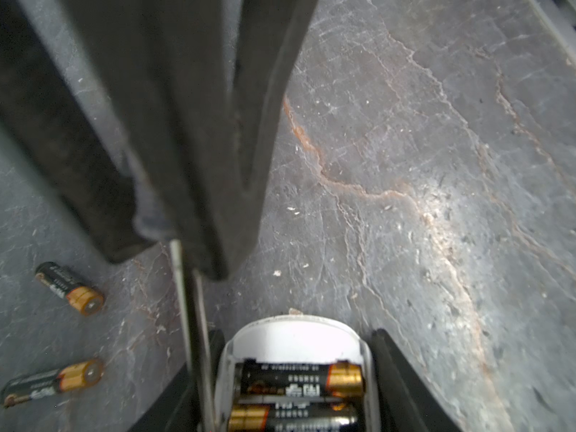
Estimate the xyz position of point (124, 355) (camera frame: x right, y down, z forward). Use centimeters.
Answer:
(-7.8, 6.2, 12.1)

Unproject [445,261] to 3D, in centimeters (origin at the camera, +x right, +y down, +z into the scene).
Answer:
(6.9, 1.9, 10.4)

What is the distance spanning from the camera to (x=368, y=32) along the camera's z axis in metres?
0.16

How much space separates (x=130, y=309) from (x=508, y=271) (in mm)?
177

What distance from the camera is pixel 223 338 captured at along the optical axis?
9.5 centimetres

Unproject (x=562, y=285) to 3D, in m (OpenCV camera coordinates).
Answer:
(0.109, 0.026, 0.092)

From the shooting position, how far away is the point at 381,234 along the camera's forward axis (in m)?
0.11

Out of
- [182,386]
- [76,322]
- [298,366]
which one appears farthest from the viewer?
[76,322]

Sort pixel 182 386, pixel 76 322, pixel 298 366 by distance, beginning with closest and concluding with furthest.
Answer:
pixel 182 386 → pixel 298 366 → pixel 76 322

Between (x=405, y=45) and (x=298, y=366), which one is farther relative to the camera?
(x=405, y=45)

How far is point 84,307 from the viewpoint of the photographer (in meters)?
0.12

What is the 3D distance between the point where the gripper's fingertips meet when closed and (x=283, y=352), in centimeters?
0.8

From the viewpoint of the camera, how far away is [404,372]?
0.07m

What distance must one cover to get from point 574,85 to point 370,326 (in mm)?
159

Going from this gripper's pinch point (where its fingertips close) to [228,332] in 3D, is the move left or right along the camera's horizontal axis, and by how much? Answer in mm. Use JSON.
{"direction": "left", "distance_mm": 30}

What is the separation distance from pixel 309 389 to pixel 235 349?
0.03m

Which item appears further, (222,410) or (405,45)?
(405,45)

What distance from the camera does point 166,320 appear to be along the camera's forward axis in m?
0.12

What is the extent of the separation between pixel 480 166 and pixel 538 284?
0.175 ft

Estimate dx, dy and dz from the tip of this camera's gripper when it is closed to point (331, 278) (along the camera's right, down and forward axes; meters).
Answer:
(0.018, -0.021, 0.017)

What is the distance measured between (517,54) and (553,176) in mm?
76

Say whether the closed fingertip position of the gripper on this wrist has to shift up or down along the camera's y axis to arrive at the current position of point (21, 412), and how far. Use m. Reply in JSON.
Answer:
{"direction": "down", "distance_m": 0.039}

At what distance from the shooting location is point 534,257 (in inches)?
3.84

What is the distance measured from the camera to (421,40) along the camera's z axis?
15.1 cm

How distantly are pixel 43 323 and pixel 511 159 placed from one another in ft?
0.83

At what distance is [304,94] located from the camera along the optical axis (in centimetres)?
15.5

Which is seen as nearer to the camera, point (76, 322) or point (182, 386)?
point (182, 386)
